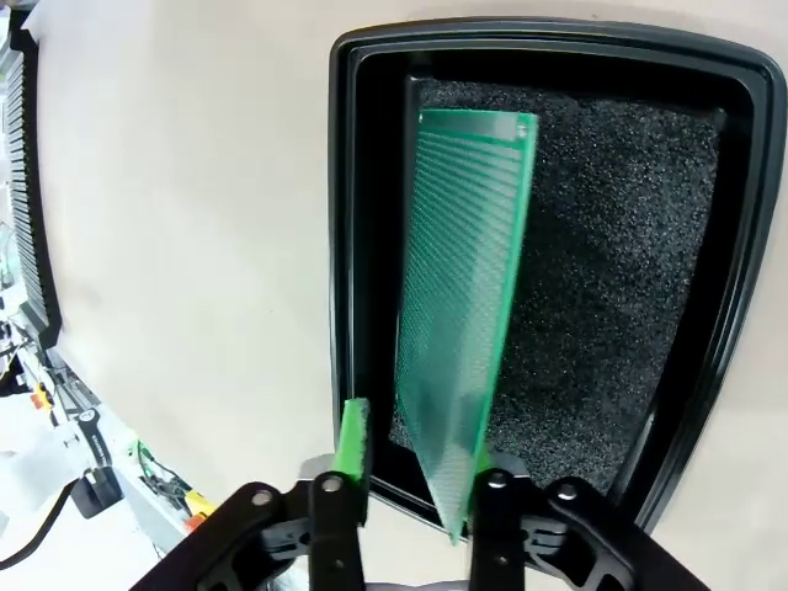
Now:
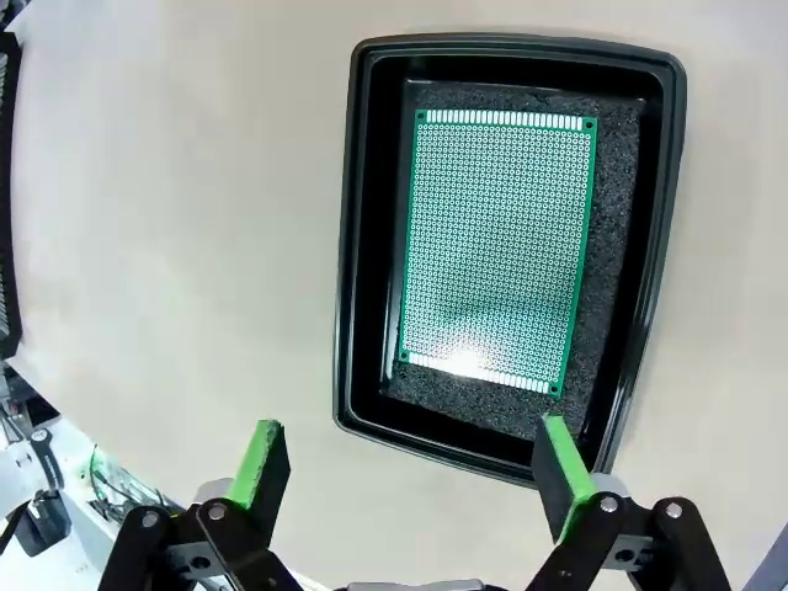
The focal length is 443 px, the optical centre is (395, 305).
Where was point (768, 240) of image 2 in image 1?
out of view
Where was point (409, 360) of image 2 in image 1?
hidden
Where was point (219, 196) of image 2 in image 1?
[221, 208]
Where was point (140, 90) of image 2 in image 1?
[141, 89]
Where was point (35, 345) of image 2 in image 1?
[73, 334]
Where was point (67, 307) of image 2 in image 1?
[97, 304]
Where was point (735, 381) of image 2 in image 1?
out of view
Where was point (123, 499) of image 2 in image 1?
[170, 476]
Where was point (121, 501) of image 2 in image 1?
[168, 478]
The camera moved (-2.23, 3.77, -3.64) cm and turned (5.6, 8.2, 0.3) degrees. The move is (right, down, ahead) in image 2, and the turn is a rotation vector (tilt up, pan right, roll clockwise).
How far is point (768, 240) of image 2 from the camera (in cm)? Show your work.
Same point in image 1: out of view, so can't triangulate
Depth ≈ 14.4 cm
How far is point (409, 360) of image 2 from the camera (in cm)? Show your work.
Same point in image 1: hidden, so can't triangulate
Depth ≈ 22.3 cm
